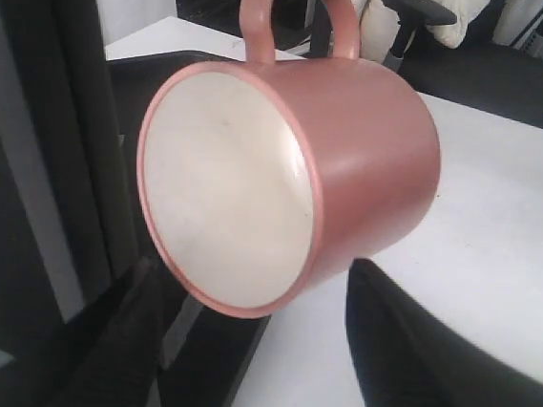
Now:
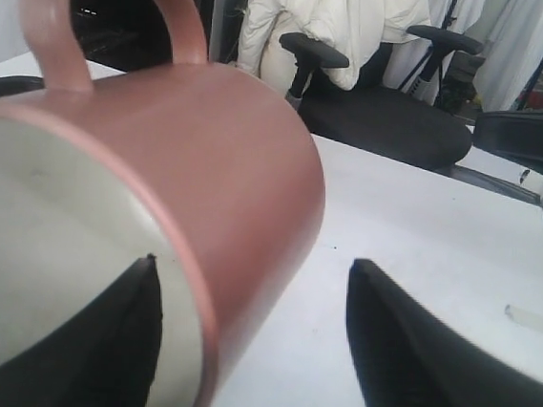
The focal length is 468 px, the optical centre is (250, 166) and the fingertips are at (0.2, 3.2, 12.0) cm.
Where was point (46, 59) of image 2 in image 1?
[251, 41]
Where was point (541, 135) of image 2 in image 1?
out of view
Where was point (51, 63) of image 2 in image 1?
[253, 44]
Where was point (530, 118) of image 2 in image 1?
out of view
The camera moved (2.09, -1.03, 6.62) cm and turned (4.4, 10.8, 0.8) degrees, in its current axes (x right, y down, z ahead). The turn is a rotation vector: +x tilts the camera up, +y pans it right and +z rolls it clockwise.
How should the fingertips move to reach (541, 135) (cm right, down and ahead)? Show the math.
Match in image 1: out of view, so can't triangulate
Depth by eye ≈ 28.9 cm
Right of the camera ≈ 17.7 cm
Down from the camera ≈ -1.9 cm
Offset = (right, down, depth) − fingertips = (17.7, -1.9, 28.9) − (0.2, 3.2, 12.0) = (17.5, -5.1, 16.9) cm
Between the fingers? no
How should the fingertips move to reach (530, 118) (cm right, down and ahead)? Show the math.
Match in image 1: out of view, so can't triangulate
Depth by eye ≈ 29.1 cm
Right of the camera ≈ 17.2 cm
Down from the camera ≈ -2.9 cm
Offset = (right, down, depth) − fingertips = (17.2, -2.9, 29.1) − (0.2, 3.2, 12.0) = (17.0, -6.1, 17.1) cm
Between the fingers? no
